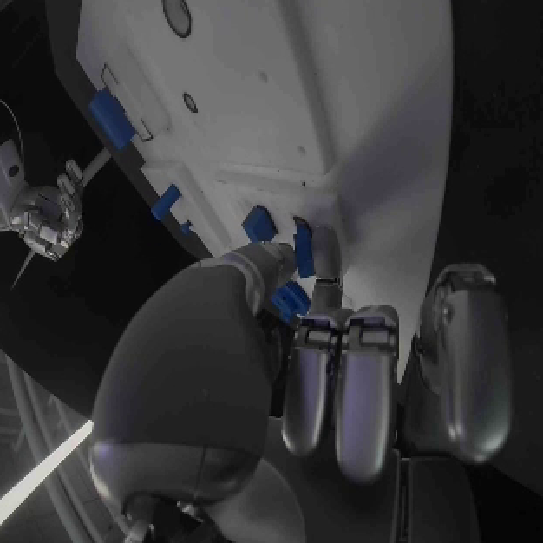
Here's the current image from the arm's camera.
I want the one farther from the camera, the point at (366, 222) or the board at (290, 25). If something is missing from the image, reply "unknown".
point at (366, 222)
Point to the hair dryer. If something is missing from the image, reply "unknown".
unknown
